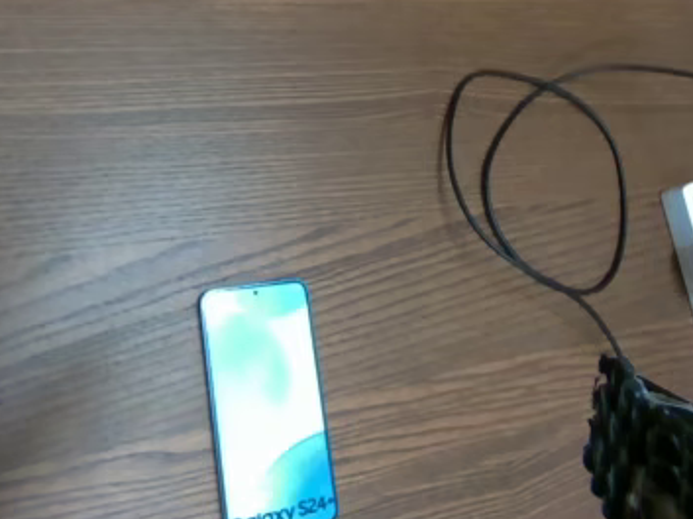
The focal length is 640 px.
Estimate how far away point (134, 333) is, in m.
0.403
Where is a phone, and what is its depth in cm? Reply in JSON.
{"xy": [277, 480], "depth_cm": 40.7}
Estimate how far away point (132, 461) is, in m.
0.384
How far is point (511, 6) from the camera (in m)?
0.598
